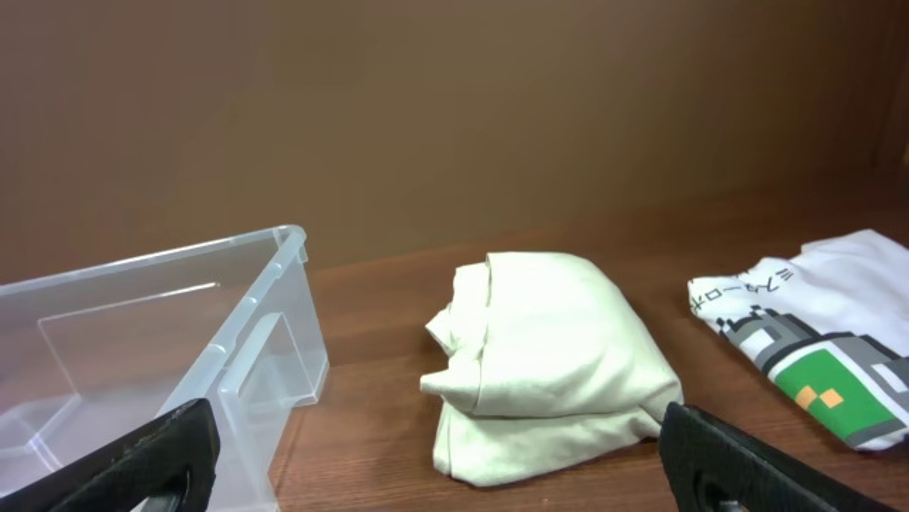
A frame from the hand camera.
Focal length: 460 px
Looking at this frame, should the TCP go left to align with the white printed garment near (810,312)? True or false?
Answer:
false
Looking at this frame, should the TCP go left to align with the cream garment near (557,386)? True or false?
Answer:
false
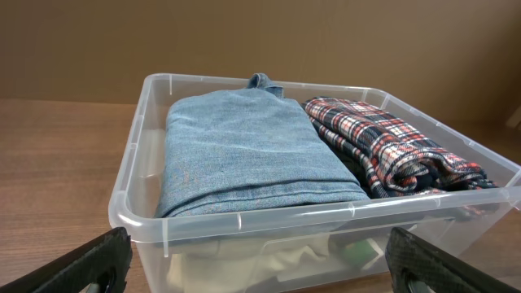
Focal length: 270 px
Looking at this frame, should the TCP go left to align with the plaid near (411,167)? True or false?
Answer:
false
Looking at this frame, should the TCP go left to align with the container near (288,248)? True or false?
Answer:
false
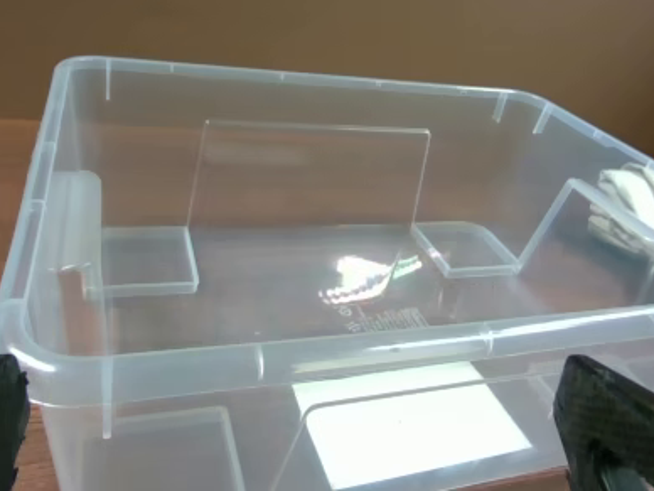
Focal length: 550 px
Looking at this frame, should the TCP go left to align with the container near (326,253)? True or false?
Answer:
false
